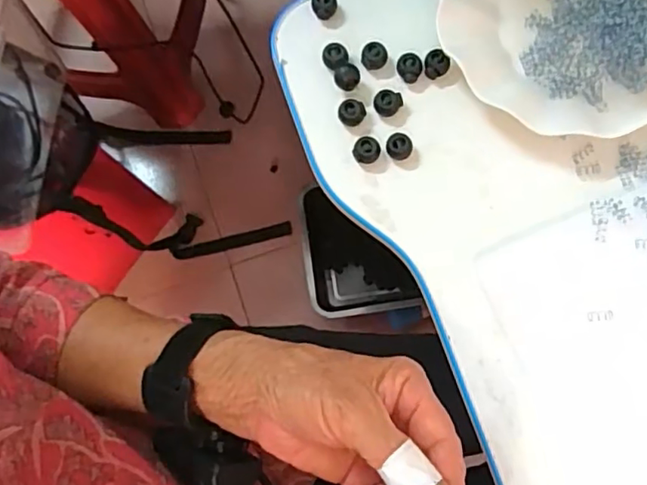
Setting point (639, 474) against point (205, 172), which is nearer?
point (639, 474)

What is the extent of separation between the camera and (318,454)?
11.63 inches

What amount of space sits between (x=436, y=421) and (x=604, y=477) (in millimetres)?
137

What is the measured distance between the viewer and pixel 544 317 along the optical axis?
349 millimetres

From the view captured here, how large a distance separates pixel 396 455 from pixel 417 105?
251 mm

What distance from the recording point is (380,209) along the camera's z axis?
38.5cm

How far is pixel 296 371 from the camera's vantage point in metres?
0.28

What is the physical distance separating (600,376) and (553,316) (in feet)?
0.16

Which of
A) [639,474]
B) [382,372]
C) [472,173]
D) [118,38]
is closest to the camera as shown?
[382,372]

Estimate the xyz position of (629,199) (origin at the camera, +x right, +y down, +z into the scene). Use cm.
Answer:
(20.5, -2.9, 35.7)

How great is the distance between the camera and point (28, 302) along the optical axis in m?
0.36

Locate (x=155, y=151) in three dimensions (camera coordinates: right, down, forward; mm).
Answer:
(-302, -164, 1146)

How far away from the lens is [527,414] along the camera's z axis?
339 mm

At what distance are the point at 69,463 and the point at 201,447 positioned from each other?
2.61 inches

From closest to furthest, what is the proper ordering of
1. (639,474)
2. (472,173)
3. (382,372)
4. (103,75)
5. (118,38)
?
(382,372) → (639,474) → (472,173) → (118,38) → (103,75)

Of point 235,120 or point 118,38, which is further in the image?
point 235,120

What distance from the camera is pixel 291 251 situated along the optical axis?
1.07 metres

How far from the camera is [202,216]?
1.12m

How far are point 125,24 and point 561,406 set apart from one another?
33.05 inches

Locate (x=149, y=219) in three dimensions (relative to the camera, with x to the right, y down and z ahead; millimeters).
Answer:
(-289, -33, 1045)

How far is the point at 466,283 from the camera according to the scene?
367 millimetres

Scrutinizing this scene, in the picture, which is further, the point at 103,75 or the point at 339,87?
the point at 103,75

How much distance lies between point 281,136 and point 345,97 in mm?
736
